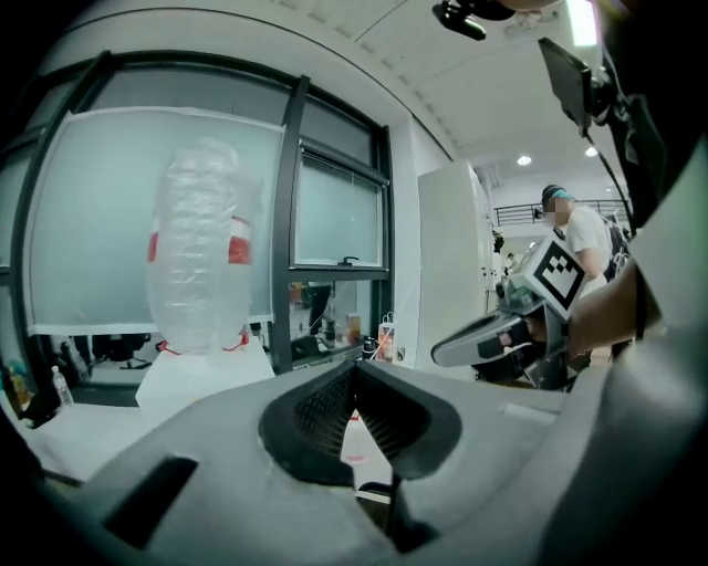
**Question:** depth check: the spot at pixel (220, 218) beyond the spot at pixel (428, 290)? (Y/N)
**Answer:** N.

**Question:** Tell me: the spot at pixel (422, 368) or the spot at pixel (470, 374), which is nearer the camera?
**Answer:** spot at pixel (470, 374)

**Question:** Work out how far the spot at pixel (219, 205) is from the camera's viewpoint. [cm]
**Answer:** 25.3

**Question:** camera to the spot at pixel (417, 344) distance pls
[cm]
**Answer:** 124.9

**Question:** Along the viewing direction, how far away is the spot at pixel (360, 124)? [cm]
**Answer:** 131.1

**Question:** Please estimate how far the spot at pixel (360, 124) lies from the spot at pixel (219, 205). [cm]
**Answer:** 179.6

